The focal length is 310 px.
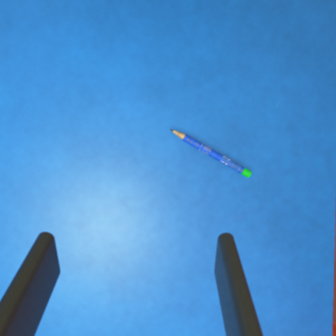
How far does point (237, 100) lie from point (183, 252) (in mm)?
209

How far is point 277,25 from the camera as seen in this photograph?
41.4 cm

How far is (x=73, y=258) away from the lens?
0.388 m

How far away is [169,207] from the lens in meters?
0.400

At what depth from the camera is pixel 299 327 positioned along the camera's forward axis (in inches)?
16.66

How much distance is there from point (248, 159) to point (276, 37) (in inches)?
6.51

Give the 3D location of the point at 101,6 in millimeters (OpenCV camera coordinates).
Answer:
(-82, -198, 387)

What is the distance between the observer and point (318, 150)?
0.423m

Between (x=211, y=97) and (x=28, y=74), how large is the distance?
22.5cm

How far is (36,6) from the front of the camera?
379 millimetres

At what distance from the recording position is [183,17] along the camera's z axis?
1.310ft

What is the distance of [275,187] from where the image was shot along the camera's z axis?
41.6cm

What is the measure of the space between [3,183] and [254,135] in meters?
0.317

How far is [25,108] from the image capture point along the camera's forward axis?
0.379m

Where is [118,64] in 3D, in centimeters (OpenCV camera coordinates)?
(-6.1, -12.8, 39.1)

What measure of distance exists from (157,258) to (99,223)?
0.281 ft

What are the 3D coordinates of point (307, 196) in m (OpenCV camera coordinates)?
(0.188, 0.039, 0.422)
